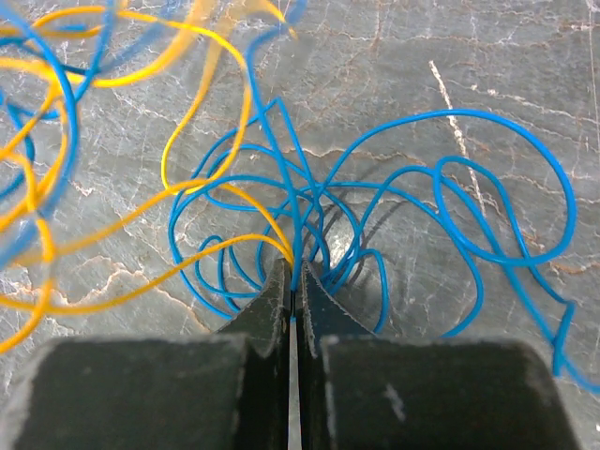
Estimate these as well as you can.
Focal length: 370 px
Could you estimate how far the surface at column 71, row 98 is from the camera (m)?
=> 0.217 meters
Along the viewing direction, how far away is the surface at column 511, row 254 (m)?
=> 0.132 meters
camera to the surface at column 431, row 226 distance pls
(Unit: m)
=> 0.142 meters
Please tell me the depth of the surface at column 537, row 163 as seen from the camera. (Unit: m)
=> 0.133 meters
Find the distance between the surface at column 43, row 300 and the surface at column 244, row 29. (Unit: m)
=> 0.182 meters
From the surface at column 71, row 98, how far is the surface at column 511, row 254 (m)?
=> 0.245 meters
